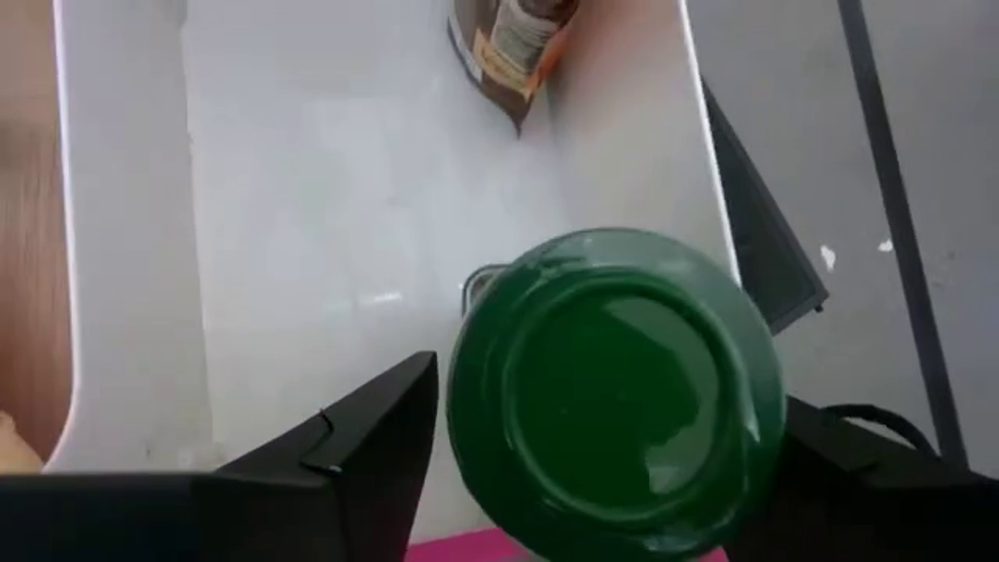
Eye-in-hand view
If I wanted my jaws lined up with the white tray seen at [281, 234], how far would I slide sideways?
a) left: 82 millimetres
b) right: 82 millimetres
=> a
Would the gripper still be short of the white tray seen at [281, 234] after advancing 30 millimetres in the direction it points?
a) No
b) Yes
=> b
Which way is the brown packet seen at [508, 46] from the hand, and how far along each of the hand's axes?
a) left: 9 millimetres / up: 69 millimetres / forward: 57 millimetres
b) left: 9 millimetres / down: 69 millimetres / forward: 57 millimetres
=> a
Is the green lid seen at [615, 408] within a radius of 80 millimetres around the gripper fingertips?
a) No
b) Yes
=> b
